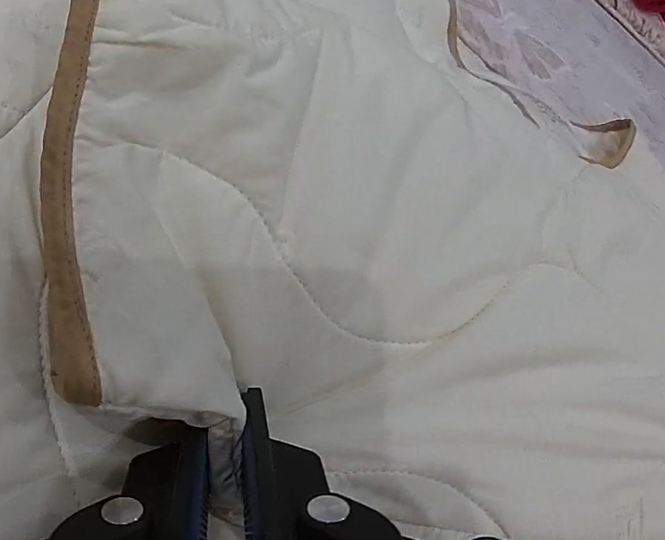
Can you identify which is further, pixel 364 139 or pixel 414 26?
pixel 414 26

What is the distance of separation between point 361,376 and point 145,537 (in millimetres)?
77

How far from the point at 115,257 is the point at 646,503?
0.214 meters

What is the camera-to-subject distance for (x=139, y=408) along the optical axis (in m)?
0.095

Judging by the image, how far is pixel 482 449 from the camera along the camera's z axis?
14.5 cm

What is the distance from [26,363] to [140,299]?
2.8cm

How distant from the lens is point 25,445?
8.4cm

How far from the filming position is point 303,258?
0.140 metres

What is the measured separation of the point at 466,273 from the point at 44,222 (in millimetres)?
131

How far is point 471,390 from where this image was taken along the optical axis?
0.153 metres

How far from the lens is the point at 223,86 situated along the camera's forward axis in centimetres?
14.7

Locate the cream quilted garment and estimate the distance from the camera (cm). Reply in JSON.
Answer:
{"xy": [308, 162], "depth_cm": 15.5}

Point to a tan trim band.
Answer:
(65, 179)

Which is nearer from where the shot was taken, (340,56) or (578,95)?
(340,56)

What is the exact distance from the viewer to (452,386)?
0.492 ft

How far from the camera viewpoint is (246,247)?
0.131 m

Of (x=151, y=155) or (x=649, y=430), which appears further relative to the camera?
(x=649, y=430)

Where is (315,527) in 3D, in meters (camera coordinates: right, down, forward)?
(-0.001, 0.039, 0.073)

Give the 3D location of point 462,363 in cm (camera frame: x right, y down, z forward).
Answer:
(4.0, 2.8, 15.6)
